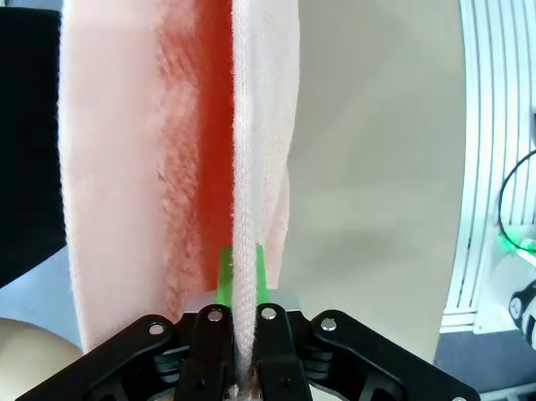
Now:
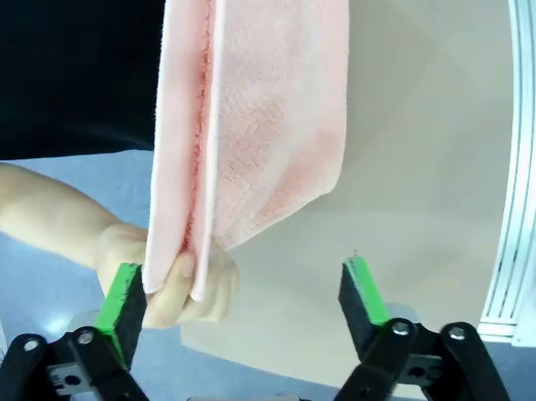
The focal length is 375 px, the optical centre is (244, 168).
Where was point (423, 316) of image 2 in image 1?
[380, 322]
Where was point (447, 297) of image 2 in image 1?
[404, 300]
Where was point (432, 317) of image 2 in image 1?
[390, 322]
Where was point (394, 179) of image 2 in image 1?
[334, 180]
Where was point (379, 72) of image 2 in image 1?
[308, 59]
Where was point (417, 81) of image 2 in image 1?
[353, 67]
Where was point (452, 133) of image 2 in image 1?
[396, 123]
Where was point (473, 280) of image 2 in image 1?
[431, 279]
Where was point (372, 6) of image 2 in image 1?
out of view
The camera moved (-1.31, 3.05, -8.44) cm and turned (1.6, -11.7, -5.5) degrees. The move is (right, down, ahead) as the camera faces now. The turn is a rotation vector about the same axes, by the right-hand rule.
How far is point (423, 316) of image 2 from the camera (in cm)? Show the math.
In image 1: (380, 322)
Lens distortion: too large to triangulate
Estimated depth ≈ 56.4 cm
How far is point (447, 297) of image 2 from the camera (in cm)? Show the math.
In image 1: (404, 300)
Lens distortion: too large to triangulate
Estimated depth ≈ 54.4 cm
